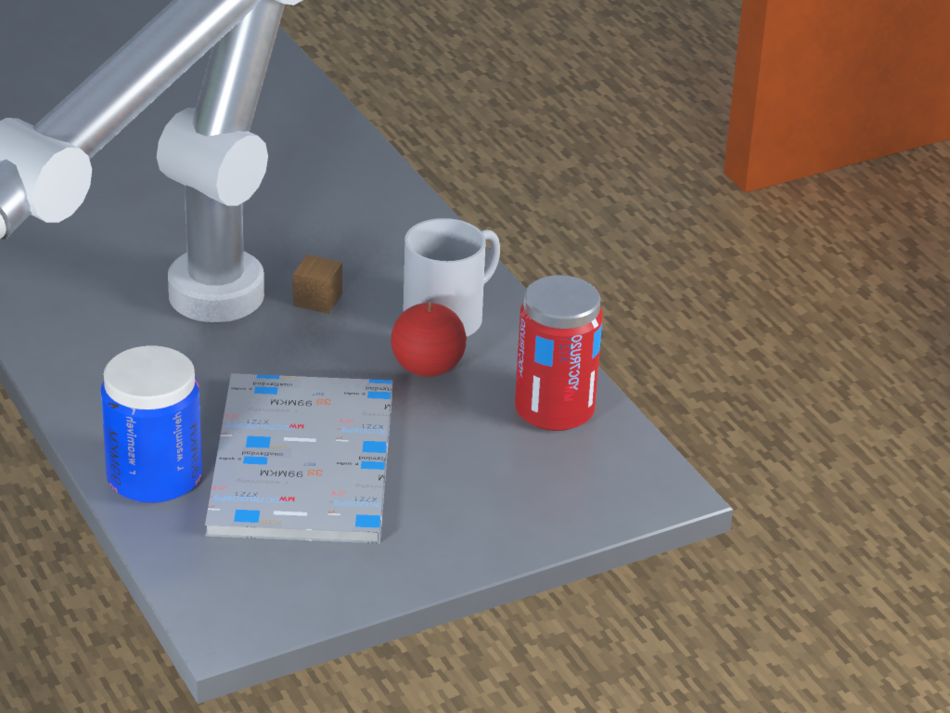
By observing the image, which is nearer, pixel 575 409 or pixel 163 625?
pixel 163 625

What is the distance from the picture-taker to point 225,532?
7.490 feet

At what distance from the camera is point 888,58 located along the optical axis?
4.350 metres

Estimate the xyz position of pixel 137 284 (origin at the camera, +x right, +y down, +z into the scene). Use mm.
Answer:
(-353, -75, 2610)

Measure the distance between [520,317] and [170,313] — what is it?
0.403 metres

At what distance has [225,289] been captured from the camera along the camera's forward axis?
254.7cm

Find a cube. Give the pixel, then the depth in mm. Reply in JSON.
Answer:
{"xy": [317, 283], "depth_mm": 2561}

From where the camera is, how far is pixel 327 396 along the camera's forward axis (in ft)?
8.005

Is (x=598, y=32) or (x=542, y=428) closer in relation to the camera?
(x=542, y=428)

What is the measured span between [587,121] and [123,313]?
209.9cm

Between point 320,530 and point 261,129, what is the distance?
0.738 m

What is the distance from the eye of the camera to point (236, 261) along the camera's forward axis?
8.359ft

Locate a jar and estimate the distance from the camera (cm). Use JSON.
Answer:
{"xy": [151, 424], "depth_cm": 225.9}

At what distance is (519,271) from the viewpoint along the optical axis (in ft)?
13.587

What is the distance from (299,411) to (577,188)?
2.001 meters

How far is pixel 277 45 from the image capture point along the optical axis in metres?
3.037

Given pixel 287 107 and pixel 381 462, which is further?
pixel 287 107

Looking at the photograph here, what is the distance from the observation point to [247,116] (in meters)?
2.466

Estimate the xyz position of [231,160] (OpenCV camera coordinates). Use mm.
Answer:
(-240, -193, 2453)
